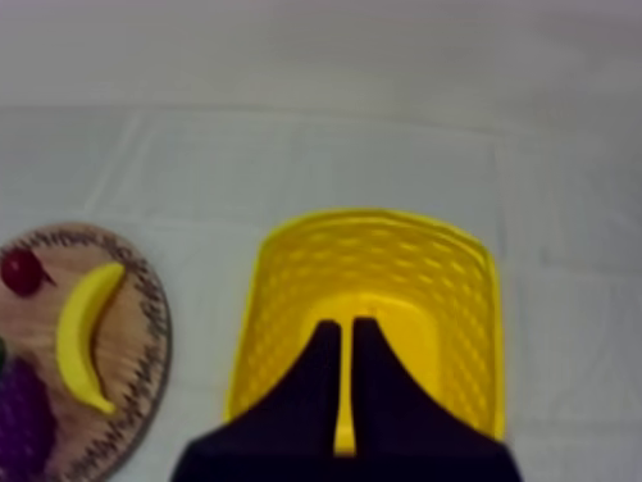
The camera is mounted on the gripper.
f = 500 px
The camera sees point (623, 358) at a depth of 41.0 centimetres.
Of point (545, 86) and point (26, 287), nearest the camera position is point (26, 287).
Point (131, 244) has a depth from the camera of 49.4 centimetres.
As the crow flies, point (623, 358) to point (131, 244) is 50.9 centimetres.
